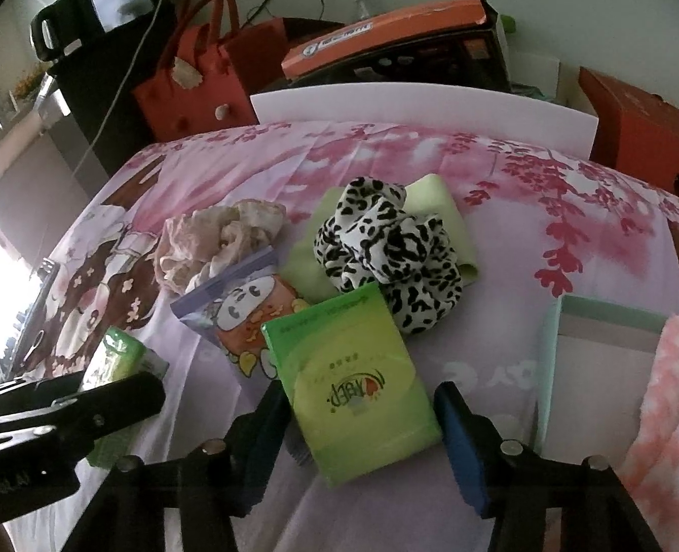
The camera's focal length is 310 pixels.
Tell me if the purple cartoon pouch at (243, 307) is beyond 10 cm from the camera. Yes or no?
yes

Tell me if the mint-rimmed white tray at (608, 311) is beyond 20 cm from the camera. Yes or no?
no

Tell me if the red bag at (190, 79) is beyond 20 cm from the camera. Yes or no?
yes

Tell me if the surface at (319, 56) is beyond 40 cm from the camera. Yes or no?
no

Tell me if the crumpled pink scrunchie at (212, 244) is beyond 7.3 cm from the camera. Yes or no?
yes

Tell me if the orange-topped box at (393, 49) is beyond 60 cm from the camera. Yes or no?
no

